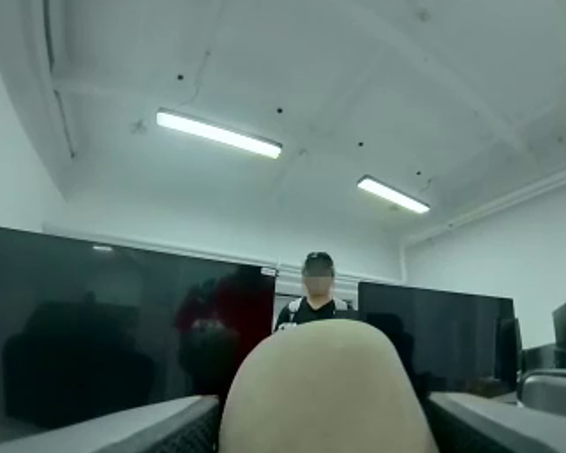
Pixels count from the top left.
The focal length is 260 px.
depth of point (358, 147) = 3.20 metres
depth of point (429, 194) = 3.77 metres
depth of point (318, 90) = 2.61 metres
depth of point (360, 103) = 2.66 metres
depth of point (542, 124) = 2.24 metres
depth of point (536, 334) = 2.17 metres
